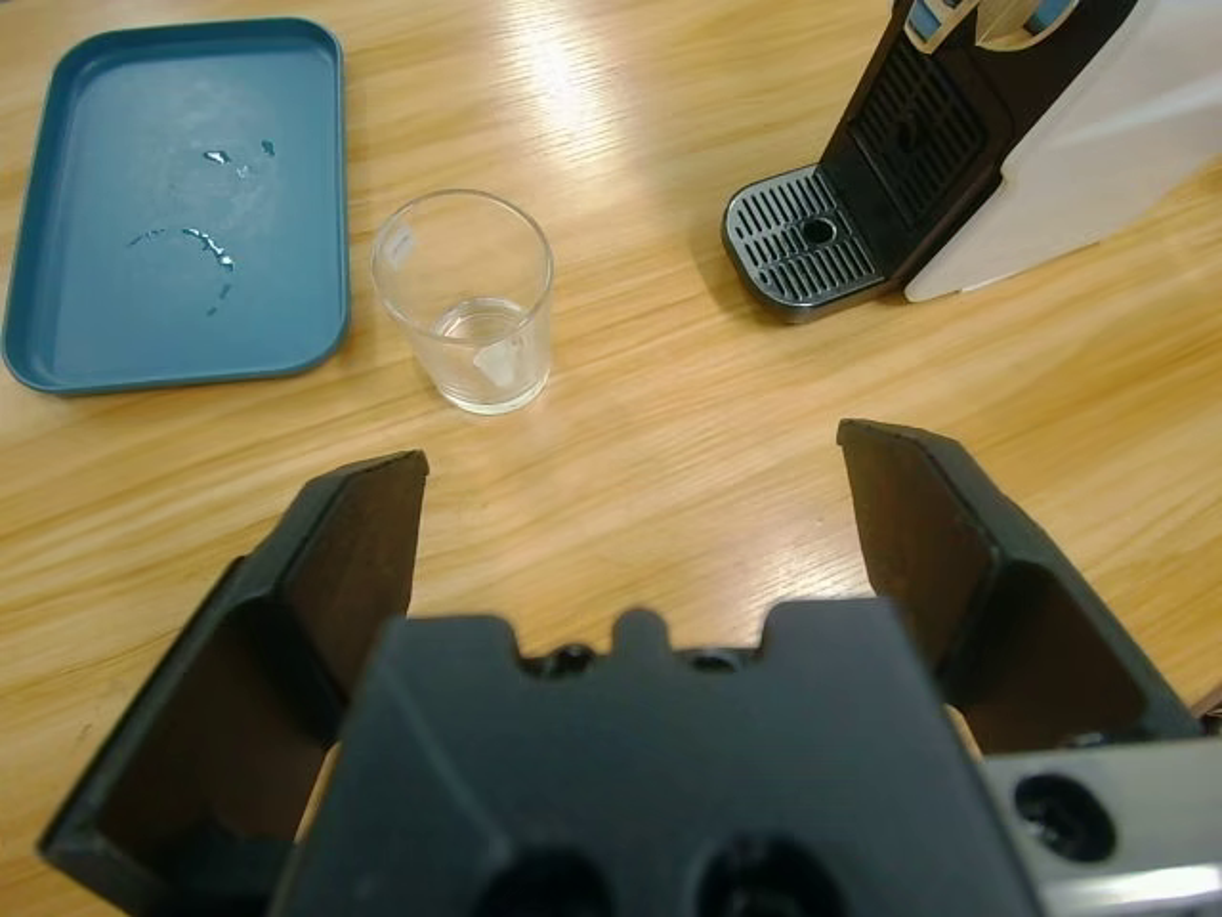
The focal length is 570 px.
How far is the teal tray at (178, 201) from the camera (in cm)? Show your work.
True size ~ 17.1 cm
Opposite edges: (23, 211), (345, 201)
Size in pixels = sqrt((345 - 23)**2 + (211 - 201)**2) = 322 px
Depth = focal length * true size / size in pixels = 570 * 17.1 / 322 = 30.3 cm
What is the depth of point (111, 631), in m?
0.257
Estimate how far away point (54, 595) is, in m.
0.257
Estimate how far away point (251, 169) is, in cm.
31.9
